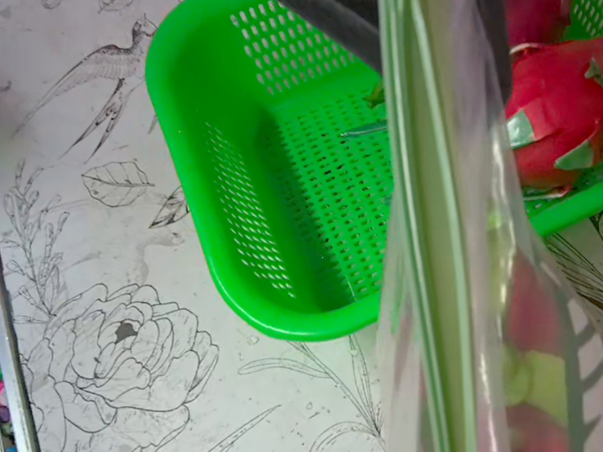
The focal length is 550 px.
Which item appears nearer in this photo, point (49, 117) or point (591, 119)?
point (591, 119)

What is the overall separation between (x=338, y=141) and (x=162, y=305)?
0.183m

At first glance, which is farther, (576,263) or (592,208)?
(576,263)

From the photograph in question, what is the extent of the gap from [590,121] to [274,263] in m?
0.235

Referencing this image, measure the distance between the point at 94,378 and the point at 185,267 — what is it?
97 mm

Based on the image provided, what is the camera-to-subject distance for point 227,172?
42.5cm

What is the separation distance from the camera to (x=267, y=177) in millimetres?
474

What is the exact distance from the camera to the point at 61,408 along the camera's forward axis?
1.468 feet

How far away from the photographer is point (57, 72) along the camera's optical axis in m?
0.592

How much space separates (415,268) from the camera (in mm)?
92

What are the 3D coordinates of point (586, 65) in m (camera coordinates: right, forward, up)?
(0.189, 0.343, 0.102)

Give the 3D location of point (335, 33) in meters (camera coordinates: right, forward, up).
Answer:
(0.010, 0.135, 0.041)

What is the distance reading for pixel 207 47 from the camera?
17.86 inches

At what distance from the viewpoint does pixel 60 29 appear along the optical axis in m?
0.614

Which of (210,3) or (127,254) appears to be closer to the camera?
(210,3)

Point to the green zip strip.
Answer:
[440, 321]

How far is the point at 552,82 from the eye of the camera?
13.65 inches

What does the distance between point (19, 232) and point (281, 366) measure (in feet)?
0.793
